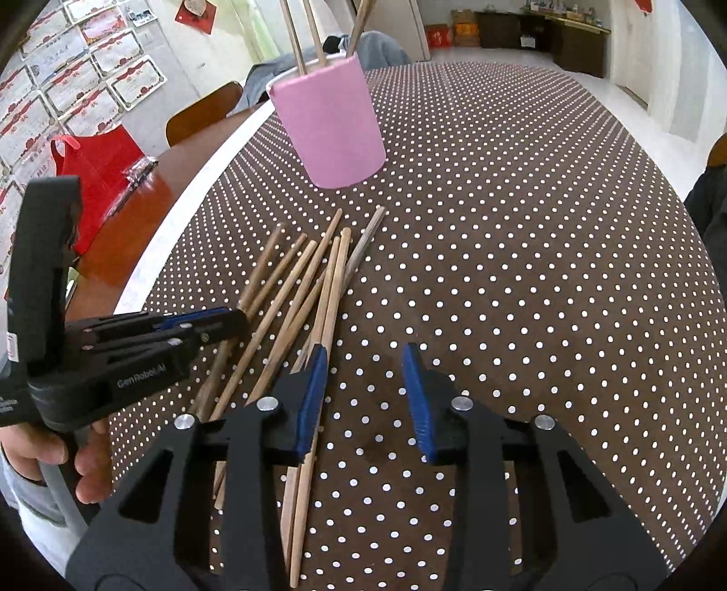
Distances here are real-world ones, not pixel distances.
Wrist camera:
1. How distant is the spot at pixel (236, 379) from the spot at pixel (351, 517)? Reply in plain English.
Best guess: 11 cm.
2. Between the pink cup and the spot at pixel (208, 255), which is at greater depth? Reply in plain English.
The spot at pixel (208, 255) is deeper.
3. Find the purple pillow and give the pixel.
No purple pillow in view, so I can't say.
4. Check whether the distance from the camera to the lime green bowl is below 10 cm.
No lime green bowl in view, so I can't say.
